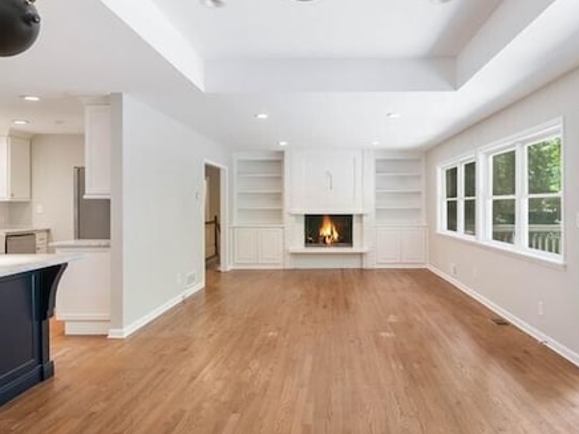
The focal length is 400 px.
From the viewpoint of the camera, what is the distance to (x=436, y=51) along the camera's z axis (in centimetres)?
361

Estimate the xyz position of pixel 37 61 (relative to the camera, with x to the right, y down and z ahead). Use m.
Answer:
(-1.90, -1.19, 3.30)

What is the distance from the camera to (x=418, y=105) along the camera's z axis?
4309mm

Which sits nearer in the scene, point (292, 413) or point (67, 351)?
point (292, 413)

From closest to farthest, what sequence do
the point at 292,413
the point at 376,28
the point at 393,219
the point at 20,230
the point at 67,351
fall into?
the point at 292,413, the point at 376,28, the point at 67,351, the point at 20,230, the point at 393,219

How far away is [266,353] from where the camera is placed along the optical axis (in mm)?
3553

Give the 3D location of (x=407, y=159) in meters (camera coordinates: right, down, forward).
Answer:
(2.49, -1.20, 8.24)

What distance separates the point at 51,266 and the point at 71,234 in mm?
4193

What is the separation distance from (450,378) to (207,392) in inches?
68.4

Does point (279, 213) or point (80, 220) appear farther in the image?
point (279, 213)

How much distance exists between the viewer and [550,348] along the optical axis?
3.31 m

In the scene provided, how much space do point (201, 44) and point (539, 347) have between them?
159 inches

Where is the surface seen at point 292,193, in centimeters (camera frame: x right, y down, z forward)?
(10, -48, 805)

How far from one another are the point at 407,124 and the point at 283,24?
273 centimetres

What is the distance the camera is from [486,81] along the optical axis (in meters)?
3.37

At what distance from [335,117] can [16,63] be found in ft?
10.4

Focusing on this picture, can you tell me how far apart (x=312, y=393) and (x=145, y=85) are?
306 cm

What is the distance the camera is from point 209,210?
9889mm

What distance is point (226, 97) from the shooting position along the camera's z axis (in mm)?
4200

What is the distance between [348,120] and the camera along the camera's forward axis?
17.0ft

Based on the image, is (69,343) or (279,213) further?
(279,213)

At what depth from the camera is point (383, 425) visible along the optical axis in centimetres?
228

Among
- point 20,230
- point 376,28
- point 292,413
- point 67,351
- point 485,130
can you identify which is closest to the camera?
point 292,413
